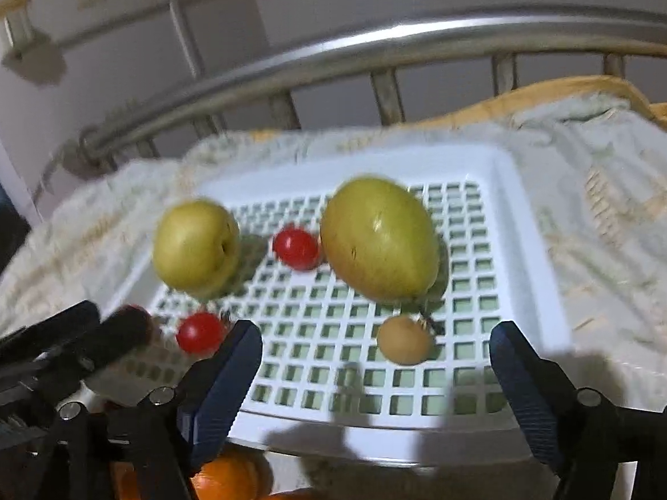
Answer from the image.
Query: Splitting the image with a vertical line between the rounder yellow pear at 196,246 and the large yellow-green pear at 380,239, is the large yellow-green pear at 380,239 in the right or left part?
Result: right
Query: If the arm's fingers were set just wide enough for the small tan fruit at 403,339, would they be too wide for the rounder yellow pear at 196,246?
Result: no
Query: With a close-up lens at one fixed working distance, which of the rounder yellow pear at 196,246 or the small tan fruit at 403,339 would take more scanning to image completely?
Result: the rounder yellow pear
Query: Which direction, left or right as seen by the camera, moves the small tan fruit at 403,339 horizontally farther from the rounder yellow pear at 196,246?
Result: right
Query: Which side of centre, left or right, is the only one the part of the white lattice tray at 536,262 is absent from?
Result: left
